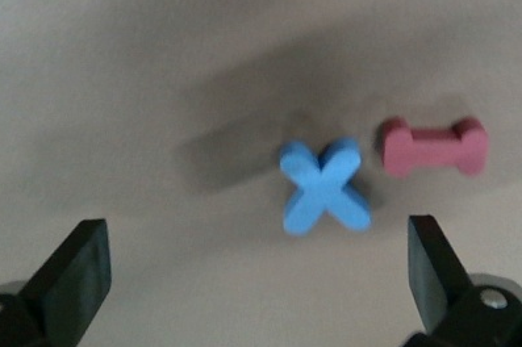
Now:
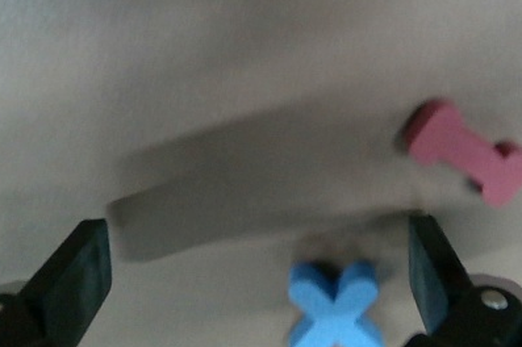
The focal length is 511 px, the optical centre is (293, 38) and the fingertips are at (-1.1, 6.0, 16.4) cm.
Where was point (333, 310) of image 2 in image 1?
[321, 179]
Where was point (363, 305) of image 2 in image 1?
[348, 173]
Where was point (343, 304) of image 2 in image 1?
[330, 173]
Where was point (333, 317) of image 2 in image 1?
[321, 185]
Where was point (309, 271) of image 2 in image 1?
[297, 147]
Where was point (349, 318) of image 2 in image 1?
[336, 186]
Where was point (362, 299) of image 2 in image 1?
[346, 167]
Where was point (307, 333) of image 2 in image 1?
[299, 200]
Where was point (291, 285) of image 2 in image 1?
[282, 160]
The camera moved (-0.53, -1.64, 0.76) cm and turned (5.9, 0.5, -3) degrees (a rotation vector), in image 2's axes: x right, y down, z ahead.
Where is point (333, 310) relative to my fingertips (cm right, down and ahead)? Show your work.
In image 1: (321, 179)
Lens distortion: small
Corrected for the turn = (321, 179) rotated by (-5.9, -0.5, 3) degrees = (308, 239)
Shift in y = 239 − 310 = -71 px
Pixels from centre = 239 − 38 = 201 px
Depth = (focal length × move down − pixels from centre × move ahead) / shift = (511 × (-1.64) − 201 × 0.76) / (-71) = (-838.04 − 152.76) / (-71) = -990.8 / (-71) = 14.0 cm
Right of the camera = (x − centre x) × depth / focal length = (333 − 293) × 14.0 / 511 = 1.1 cm
Down from the camera = (y − centre y) × depth / focal length = (310 − 38) × 14.0 / 511 = 7.5 cm
From the fingertips = (right, down, depth) − fingertips = (1.1, 7.5, 14.0) − (-1.1, 6.0, 16.4) = (2.2, 1.5, -2.4) cm
Would closing now pinch that exact spot? maybe
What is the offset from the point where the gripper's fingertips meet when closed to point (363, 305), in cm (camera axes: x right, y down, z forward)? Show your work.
In image 1: (348, 173)
Lens distortion: small
Corrected for the turn = (348, 173) rotated by (-5.9, -0.5, 3) degrees = (336, 234)
Shift in y = 234 − 305 = -71 px
Pixels from centre = 234 − 38 = 196 px
Depth = (focal length × move down − pixels from centre × move ahead) / shift = (511 × (-1.64) − 196 × 0.76) / (-71) = (-838.04 − 148.96) / (-71) = -987 / (-71) = 13.9 cm
Right of the camera = (x − centre x) × depth / focal length = (363 − 293) × 13.9 / 511 = 1.9 cm
Down from the camera = (y − centre y) × depth / focal length = (305 − 38) × 13.9 / 511 = 7.3 cm
From the fingertips = (right, down, depth) − fingertips = (1.9, 7.3, 13.9) − (-1.1, 6.0, 16.4) = (3.0, 1.3, -2.5) cm
Would closing now pinch that exact spot? maybe
